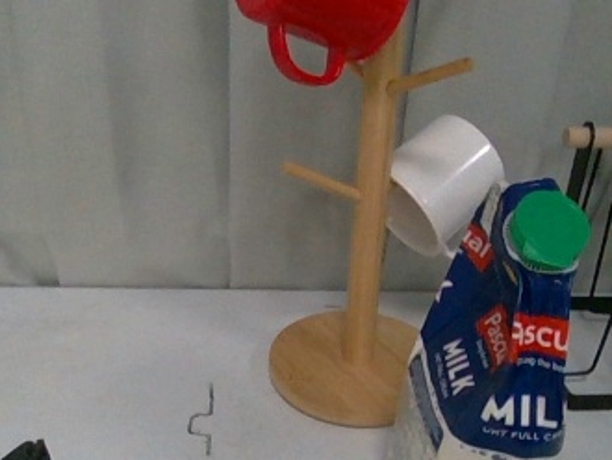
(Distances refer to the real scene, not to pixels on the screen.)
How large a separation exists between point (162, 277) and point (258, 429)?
0.607ft

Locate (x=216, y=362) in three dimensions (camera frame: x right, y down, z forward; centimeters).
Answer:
(-6.6, 9.7, 53.4)

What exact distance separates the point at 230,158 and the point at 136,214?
0.296 feet

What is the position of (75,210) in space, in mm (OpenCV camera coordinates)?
(-175, -14, 558)

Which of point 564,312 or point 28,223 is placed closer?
point 564,312

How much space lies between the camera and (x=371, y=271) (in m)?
0.48

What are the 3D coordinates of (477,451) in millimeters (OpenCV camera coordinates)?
(71, 92, 304)

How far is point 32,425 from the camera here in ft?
1.53

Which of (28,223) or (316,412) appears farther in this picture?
(28,223)

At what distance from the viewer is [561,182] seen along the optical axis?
1.885 feet

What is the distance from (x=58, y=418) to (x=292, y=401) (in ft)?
0.51

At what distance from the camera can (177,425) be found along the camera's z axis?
472 mm

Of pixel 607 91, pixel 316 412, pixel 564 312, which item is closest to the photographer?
pixel 564 312

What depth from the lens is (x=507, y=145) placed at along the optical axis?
0.54 metres

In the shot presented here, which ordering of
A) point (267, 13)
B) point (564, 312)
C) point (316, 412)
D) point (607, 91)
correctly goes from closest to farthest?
point (564, 312), point (267, 13), point (316, 412), point (607, 91)

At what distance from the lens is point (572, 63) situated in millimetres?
530

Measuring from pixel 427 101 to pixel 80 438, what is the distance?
1.057 feet

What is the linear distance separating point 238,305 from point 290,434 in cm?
16.0

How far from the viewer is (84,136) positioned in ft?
1.71

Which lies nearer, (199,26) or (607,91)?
(199,26)

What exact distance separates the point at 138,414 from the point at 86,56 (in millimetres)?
239

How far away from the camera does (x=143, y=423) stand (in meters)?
0.47

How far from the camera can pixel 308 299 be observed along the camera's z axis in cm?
61.7
